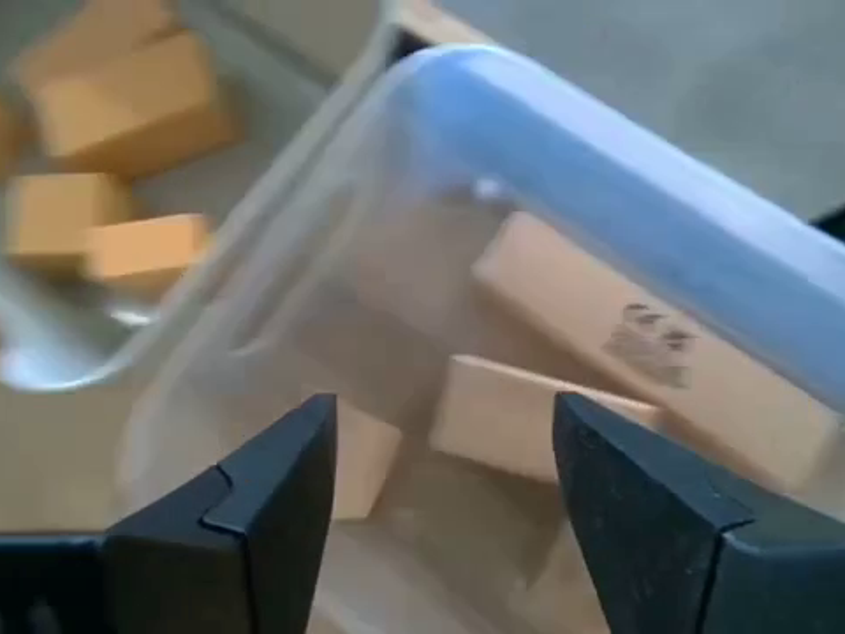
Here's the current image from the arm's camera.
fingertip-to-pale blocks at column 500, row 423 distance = 0.062 m
